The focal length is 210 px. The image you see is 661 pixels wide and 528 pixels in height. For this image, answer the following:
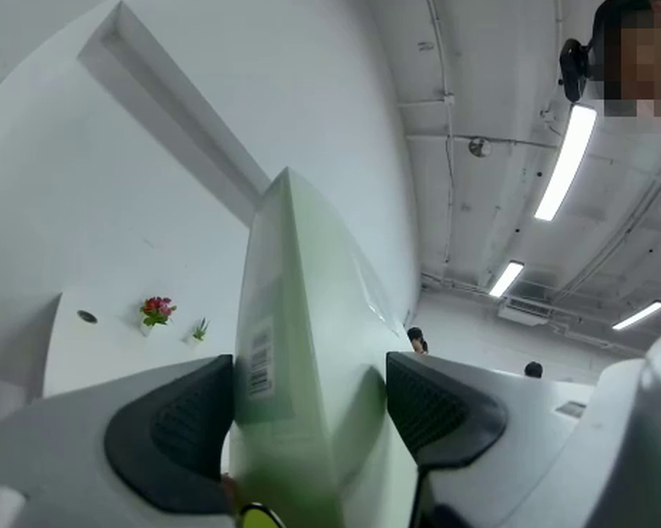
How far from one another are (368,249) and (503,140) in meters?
1.644

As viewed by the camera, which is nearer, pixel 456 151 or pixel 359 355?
pixel 359 355

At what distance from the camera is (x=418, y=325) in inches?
184.56

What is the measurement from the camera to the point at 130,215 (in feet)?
1.704

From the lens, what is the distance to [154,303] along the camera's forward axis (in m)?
0.587

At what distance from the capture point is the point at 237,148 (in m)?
0.677

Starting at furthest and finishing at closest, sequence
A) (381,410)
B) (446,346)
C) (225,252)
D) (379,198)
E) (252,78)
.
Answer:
(446,346)
(379,198)
(225,252)
(252,78)
(381,410)

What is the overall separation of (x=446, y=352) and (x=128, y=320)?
16.968 feet

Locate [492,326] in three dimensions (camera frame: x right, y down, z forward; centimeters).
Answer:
(362.5, 142.3, 417.2)

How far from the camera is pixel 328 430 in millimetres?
56

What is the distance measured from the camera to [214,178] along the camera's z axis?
74.1cm

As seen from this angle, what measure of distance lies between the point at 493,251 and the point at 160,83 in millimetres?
4231

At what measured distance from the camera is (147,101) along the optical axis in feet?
1.468

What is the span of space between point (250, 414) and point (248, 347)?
26 mm

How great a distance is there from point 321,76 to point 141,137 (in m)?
0.853

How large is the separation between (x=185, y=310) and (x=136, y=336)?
219 mm

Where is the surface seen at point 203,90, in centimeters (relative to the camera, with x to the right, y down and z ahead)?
(-37.7, -52.4, 46.9)

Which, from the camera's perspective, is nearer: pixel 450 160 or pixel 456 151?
pixel 450 160

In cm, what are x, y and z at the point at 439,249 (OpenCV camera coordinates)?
(186.7, -23.2, 349.2)

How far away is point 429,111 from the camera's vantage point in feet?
5.359

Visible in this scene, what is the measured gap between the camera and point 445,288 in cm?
459.2

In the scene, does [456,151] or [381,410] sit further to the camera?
[456,151]

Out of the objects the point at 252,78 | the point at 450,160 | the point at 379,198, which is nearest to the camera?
the point at 252,78
